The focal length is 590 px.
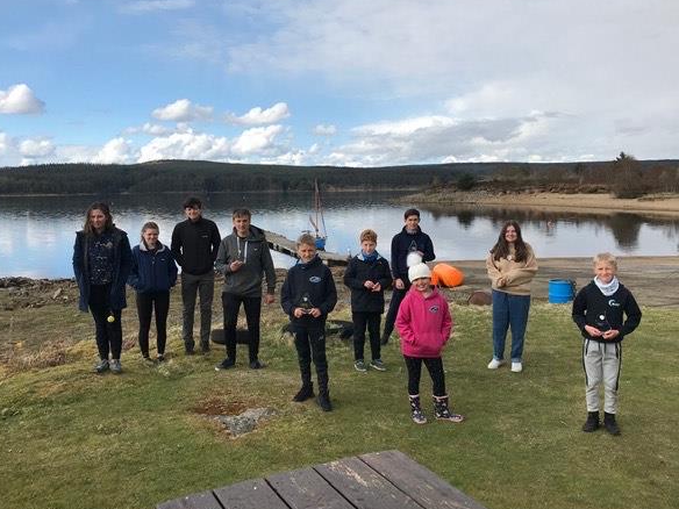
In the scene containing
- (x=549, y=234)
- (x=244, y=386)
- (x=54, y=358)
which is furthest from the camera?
(x=549, y=234)

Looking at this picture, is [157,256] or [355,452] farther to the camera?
[157,256]

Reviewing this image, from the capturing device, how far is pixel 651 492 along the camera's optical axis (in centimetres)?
426

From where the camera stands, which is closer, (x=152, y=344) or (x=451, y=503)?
(x=451, y=503)

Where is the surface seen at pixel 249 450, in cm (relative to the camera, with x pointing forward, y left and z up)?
(497, 76, -165)

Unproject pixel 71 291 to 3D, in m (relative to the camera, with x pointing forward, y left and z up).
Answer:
(20.92, 9.51, -1.30)

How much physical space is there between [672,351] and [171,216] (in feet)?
233

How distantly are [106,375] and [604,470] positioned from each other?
542 centimetres

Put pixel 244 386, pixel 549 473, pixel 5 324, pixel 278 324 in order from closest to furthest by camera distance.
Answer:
pixel 549 473, pixel 244 386, pixel 278 324, pixel 5 324

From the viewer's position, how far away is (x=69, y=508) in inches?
163

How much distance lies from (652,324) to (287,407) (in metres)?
6.56

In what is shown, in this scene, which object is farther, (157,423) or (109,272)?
(109,272)

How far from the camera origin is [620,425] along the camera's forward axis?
5.43m

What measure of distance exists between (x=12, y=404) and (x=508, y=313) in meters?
5.69

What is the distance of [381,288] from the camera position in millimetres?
7326

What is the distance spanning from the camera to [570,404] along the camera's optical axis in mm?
6031

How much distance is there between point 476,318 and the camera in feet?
32.7

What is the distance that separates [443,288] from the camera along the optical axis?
19.1 meters

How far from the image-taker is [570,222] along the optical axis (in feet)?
199

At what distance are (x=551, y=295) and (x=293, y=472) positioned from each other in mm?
11478

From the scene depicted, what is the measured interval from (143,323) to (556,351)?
552 centimetres

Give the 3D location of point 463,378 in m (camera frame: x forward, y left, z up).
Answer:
(6.98, -1.47, -1.47)

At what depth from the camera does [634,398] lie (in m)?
6.13
